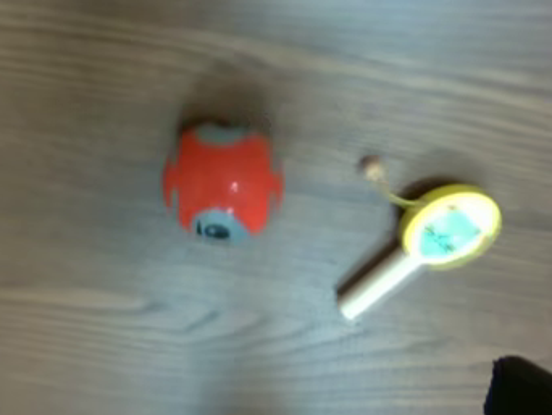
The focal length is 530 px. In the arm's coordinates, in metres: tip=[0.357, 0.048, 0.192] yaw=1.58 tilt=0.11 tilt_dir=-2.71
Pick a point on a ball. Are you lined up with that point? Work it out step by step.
Ball: pixel (221, 173)
Where the gripper would land: (250, 152)
Gap right in the picture ~ -0.012 m
Gap up in the picture ~ -0.007 m
Picture right, in the arm's axes = (cos(yaw), sin(yaw)) = (cos(1.58), sin(1.58)) = (-0.009, 1.000)
Picture up, in the arm's axes = (-sin(yaw), cos(yaw)) = (-1.000, -0.009)
Move = gap right * picture right + gap up * picture up = -0.012 * (-0.009, 1.000) + (-0.007) * (-1.000, -0.009) = (0.007, -0.012) m
Goal = tip + move = (0.357, 0.048) + (0.007, -0.012) = (0.364, 0.036) m
Distance to move = sqrt(0.007**2 + (-0.012)**2) = 0.014 m
Lined up (within 0.02 m)? 0.014 < 0.02, so yes
